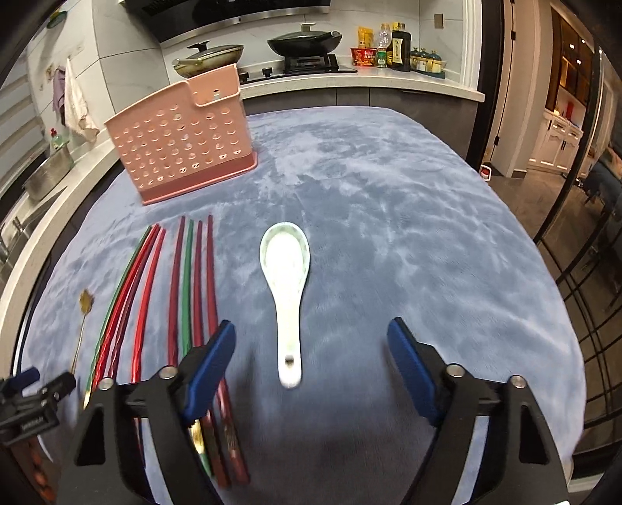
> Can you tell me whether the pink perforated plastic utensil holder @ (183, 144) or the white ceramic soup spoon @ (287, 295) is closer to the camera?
white ceramic soup spoon
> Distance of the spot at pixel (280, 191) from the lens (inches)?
9.8
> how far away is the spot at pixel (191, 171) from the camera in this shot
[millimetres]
270
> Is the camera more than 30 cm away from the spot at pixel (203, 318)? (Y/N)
N
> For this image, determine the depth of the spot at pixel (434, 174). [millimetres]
247
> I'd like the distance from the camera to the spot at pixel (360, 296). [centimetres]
16.4
